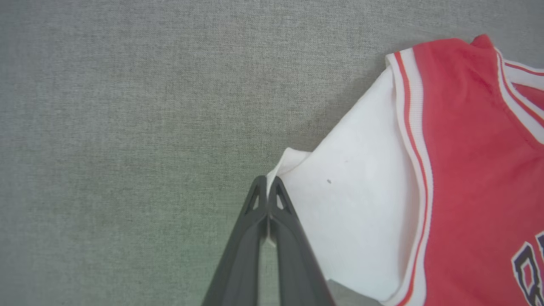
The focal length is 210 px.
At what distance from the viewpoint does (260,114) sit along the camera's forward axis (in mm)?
152

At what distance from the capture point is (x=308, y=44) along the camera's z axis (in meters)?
0.154

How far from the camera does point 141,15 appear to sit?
0.142 meters

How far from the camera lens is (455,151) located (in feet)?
0.463

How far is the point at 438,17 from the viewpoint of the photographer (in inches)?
6.43

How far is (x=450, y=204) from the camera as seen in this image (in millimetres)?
141

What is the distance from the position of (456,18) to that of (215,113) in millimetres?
213

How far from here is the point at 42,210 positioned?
13.0cm

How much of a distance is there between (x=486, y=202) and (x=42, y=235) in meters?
0.310

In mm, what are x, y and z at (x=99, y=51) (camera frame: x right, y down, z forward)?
(-114, -64, 136)

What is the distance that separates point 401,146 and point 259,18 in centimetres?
13.2

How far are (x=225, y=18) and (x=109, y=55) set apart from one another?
0.274ft

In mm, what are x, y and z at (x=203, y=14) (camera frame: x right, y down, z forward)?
(-47, -94, 146)

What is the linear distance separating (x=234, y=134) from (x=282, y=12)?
9.8cm

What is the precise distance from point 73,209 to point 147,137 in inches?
2.60

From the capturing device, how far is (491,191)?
142 millimetres

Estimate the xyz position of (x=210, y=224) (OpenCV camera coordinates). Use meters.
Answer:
(-0.042, 0.054, 0.147)

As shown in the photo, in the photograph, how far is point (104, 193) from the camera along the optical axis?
13.7 cm
